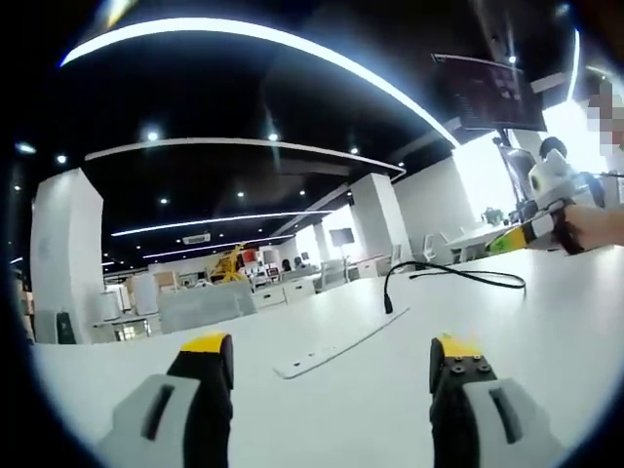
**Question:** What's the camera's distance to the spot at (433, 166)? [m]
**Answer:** Around 4.539 m

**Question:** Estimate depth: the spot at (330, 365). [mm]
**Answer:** Around 258 mm

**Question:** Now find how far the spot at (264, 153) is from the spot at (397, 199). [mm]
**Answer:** Around 3994 mm

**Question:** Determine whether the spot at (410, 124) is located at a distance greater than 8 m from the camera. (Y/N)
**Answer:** N

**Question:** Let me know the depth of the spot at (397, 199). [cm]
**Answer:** Around 564.6 cm

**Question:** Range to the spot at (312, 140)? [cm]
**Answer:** Around 313.1 cm

